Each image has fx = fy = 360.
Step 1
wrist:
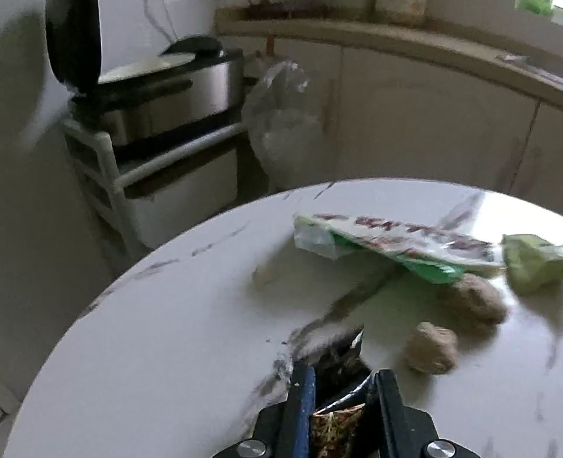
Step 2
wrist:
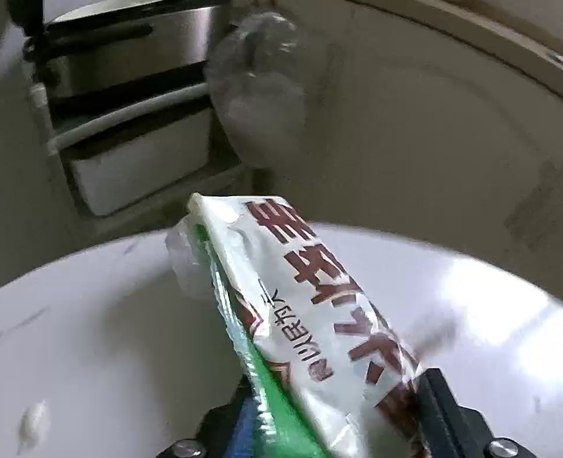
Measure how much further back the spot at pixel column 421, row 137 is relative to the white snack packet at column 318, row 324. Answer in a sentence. The depth of the spot at pixel column 421, row 137 exceeds that of the white snack packet at column 318, row 324 by 42.6 cm.
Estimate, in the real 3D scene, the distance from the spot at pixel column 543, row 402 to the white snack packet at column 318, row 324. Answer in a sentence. distance from the spot at pixel column 543, row 402 to the white snack packet at column 318, row 324 is roughly 8.7 cm
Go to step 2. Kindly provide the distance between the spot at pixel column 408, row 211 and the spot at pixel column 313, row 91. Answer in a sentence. distance from the spot at pixel column 408, row 211 to the spot at pixel column 313, row 91 is roughly 26.8 cm
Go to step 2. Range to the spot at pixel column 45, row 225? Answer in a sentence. The photo places the spot at pixel column 45, row 225 at a depth of 57.5 cm.
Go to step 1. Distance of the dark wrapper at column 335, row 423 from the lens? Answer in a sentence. The distance between the lens and the dark wrapper at column 335, row 423 is 9.6 cm.
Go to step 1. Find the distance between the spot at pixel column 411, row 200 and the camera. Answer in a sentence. Measured from the camera, the spot at pixel column 411, row 200 is 32.7 cm away.
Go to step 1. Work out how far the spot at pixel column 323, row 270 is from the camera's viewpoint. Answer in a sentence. From where the picture was taken, the spot at pixel column 323, row 270 is about 25.7 cm away.
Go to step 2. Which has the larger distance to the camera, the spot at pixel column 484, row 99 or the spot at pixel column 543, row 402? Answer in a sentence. Checking the spot at pixel column 484, row 99 against the spot at pixel column 543, row 402, the farther from the camera turns out to be the spot at pixel column 484, row 99.
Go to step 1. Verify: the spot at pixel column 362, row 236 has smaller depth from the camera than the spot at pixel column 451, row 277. No
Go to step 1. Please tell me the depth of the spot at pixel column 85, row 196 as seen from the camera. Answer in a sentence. The camera is separated from the spot at pixel column 85, row 196 by 83.4 cm.
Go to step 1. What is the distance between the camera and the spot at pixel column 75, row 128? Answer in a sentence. From the lens, the spot at pixel column 75, row 128 is about 68.5 cm away.
